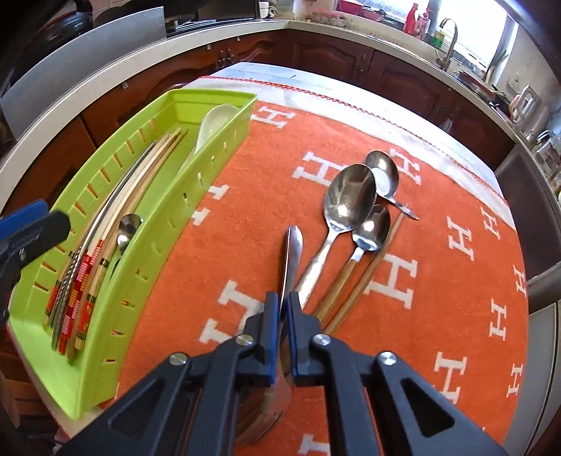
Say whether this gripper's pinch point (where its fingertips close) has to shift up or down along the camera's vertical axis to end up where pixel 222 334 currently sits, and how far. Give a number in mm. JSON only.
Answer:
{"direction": "down", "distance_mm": 21}

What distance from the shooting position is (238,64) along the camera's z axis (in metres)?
0.360

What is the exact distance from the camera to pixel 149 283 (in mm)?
122

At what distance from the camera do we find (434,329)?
13.1 centimetres

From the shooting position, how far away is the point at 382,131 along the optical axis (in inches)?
9.73

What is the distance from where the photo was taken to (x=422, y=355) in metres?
0.120

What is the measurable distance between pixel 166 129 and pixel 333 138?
0.654ft

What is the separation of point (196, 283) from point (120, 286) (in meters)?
0.054

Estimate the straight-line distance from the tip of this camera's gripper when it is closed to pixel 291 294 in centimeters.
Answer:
1.4

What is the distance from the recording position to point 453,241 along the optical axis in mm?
174

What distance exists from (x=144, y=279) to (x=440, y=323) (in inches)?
8.83

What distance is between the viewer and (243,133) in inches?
7.57

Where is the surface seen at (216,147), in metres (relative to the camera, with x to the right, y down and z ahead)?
(-0.050, -0.072, 0.148)

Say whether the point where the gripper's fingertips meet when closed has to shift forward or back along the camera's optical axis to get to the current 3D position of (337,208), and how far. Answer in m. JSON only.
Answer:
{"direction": "forward", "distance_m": 0.030}

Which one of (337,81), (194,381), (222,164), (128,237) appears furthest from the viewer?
(337,81)

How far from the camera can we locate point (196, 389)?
6.2 centimetres

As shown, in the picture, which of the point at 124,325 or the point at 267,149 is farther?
the point at 267,149

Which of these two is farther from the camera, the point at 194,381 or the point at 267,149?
the point at 267,149

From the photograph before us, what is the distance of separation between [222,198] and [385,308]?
152mm

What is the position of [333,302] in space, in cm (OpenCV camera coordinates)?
(3.3, 3.8, 12.9)

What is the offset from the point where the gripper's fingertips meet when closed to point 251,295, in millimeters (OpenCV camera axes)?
(-21, -2, 5)

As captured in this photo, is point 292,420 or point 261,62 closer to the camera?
point 292,420

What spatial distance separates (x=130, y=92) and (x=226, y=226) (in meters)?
0.339

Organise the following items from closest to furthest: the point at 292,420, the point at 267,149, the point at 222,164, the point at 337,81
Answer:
the point at 292,420, the point at 222,164, the point at 267,149, the point at 337,81

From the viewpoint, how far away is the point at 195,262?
0.462 ft

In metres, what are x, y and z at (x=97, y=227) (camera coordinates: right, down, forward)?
(-0.161, -0.012, 0.137)

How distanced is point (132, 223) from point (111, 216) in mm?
37
